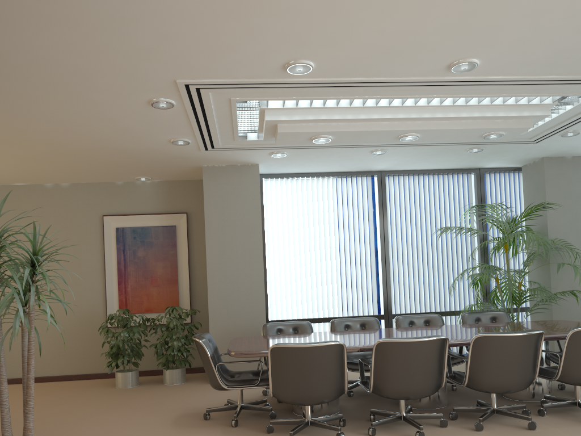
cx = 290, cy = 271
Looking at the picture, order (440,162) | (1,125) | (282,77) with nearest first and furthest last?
(282,77) < (1,125) < (440,162)

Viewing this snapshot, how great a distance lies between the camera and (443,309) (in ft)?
26.4

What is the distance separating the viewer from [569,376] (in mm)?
4421

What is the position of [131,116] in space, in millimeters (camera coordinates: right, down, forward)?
(-1550, -1510, 4891)

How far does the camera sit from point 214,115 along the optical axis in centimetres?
496

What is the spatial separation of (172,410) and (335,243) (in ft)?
12.1

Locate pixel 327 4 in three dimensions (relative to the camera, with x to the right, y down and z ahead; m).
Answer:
(0.23, -1.63, 3.06)

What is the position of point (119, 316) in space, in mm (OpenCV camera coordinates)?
(-2312, 611, 6762)

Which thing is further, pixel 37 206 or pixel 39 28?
pixel 37 206

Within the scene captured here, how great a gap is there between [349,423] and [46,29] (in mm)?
3955

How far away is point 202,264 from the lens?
789 centimetres

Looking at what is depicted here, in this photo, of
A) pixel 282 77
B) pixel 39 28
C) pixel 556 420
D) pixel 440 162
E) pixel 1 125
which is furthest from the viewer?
pixel 440 162

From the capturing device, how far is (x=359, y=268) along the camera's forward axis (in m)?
7.93

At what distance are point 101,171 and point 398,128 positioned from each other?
4.27m

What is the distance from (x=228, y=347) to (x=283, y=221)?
11.1 feet

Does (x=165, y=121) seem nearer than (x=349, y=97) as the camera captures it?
No

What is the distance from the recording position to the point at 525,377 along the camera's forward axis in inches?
169

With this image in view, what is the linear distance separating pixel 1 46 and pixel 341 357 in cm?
337

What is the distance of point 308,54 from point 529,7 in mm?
1490

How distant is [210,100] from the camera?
14.8 ft

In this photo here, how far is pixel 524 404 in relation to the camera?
4.68 m

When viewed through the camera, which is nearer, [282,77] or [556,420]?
[282,77]

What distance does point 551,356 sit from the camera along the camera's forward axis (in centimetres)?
566
